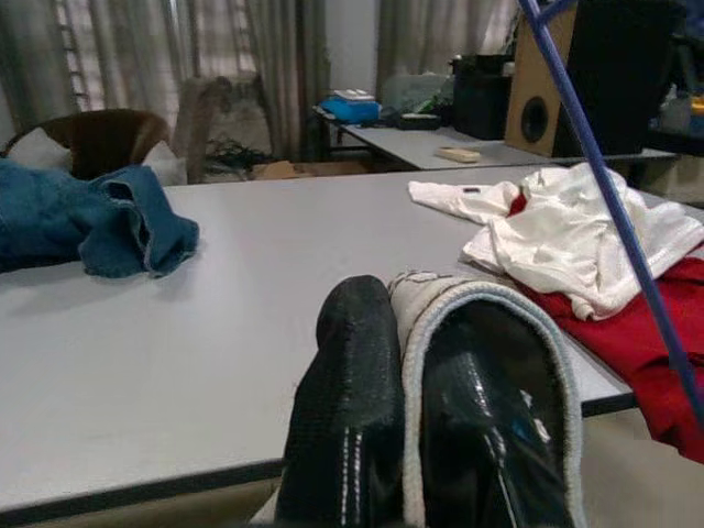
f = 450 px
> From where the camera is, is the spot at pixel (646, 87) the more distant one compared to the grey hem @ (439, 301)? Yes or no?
yes
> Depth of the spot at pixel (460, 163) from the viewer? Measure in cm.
100.7 centimeters
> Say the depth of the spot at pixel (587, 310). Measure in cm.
38.7 centimeters
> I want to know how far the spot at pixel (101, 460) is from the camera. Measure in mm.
273 millimeters
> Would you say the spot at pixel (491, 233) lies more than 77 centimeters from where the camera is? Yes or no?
no
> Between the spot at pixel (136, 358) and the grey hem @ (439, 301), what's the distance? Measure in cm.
35.9 centimeters
